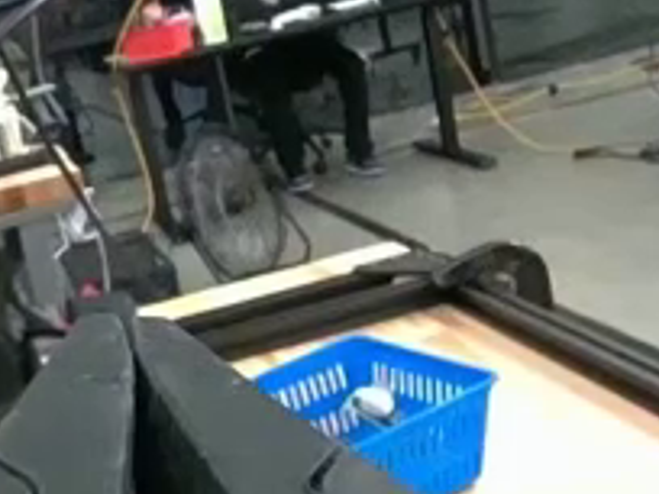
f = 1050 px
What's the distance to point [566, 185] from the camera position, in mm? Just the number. 4345
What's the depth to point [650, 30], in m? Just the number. 5.035
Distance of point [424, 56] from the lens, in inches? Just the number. 188.8
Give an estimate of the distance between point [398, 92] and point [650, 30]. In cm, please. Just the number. 111.4
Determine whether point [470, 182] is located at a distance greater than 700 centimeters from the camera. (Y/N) N.
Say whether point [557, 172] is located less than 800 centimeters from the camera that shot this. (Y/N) Y.
